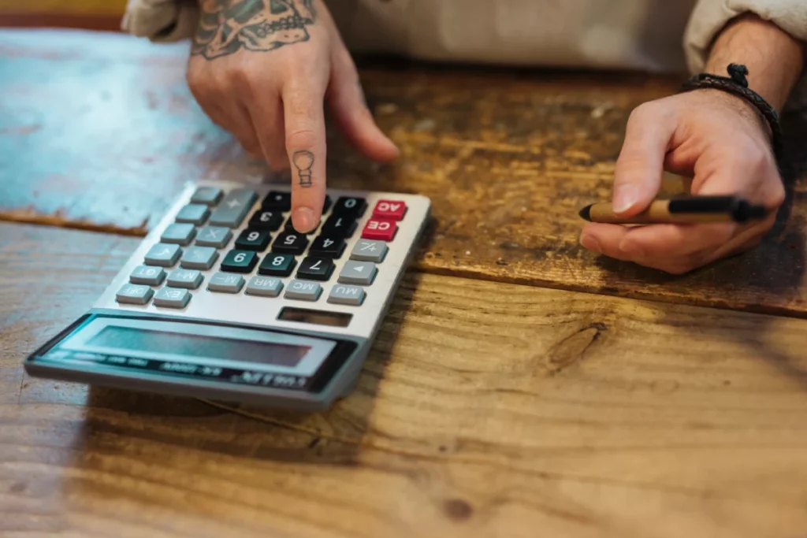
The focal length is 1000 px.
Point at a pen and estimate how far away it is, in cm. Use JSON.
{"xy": [681, 210], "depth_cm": 48.9}
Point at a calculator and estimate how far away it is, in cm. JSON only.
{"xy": [247, 298], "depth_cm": 54.4}
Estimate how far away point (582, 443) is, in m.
0.48
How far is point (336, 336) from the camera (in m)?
0.51
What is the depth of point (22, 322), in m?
0.59
